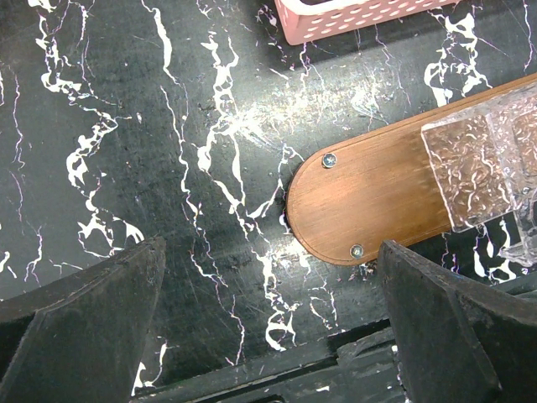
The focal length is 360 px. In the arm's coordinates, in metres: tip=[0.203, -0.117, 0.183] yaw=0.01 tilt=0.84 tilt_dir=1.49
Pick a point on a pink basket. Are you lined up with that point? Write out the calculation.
Pink basket: at (317, 18)
Spot straight below the gripper: (252, 217)
Offset right in the picture ≈ 0.042 m
Offset up in the picture ≈ 0.145 m
Picture right, in the arm's axes = (cos(yaw), sin(yaw)) = (cos(0.01), sin(0.01)) = (1.000, 0.010)
Picture up, in the arm's axes = (-sin(yaw), cos(yaw)) = (-0.010, 1.000)
Move = offset right · picture right + offset up · picture up = 0.042 · (1.000, 0.010) + 0.145 · (-0.010, 1.000) = (0.041, 0.145) m
Goal = tip + move = (0.203, -0.117) + (0.041, 0.145) = (0.244, 0.028) m
Distance to move = √(0.041² + 0.145²) = 0.151 m
Lined up (within 0.02 m)? 0.151 ≥ 0.02, so no
